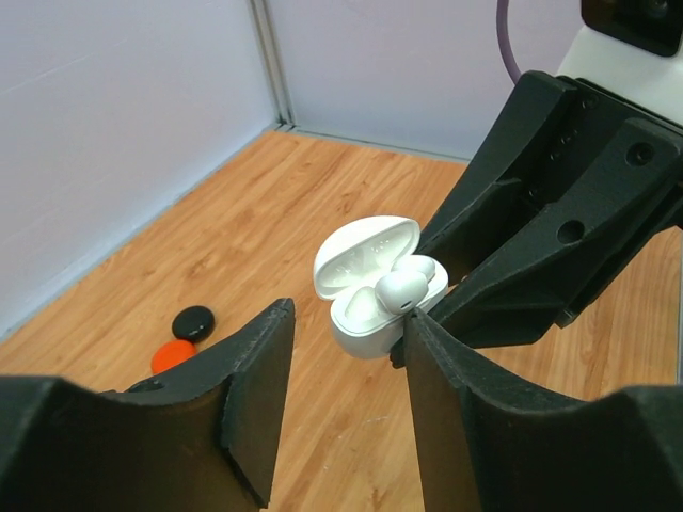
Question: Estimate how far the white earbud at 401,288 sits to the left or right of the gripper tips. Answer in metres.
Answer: Right by 0.019 metres.

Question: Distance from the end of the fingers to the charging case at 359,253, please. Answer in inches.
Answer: 0.8 inches.

